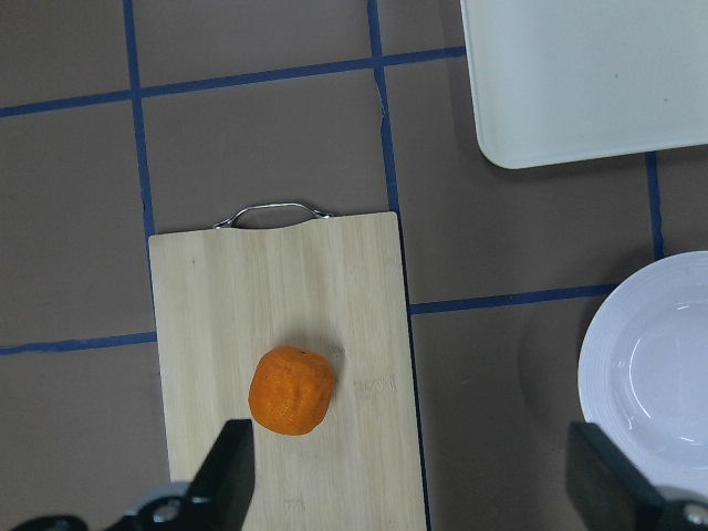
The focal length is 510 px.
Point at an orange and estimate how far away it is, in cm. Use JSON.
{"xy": [291, 389], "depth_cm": 42.8}
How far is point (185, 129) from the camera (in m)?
0.50
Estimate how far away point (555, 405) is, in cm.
48.3
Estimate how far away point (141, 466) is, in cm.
50.8
